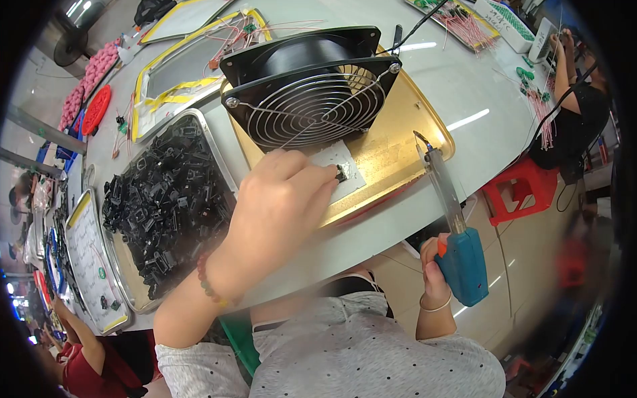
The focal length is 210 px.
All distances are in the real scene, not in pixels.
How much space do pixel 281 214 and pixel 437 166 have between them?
0.136 metres

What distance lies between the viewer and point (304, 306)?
0.427m

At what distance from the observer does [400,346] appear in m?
0.218

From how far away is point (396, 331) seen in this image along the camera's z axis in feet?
0.901

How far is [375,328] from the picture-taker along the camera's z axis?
0.276 metres

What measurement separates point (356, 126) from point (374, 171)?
52 millimetres

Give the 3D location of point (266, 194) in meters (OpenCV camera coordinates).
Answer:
(-0.035, -0.003, 0.137)

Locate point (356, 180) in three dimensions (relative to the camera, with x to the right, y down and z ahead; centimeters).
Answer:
(4.0, -2.0, 21.4)

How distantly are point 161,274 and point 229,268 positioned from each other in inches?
6.89

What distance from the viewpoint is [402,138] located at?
22.0 cm

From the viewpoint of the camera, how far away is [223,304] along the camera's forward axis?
0.159m

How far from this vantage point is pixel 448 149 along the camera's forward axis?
0.709 ft

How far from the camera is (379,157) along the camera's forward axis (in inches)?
8.57

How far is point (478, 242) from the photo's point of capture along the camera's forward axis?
0.145 meters

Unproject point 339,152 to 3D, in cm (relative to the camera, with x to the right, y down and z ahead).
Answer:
(2.3, -4.9, 21.7)
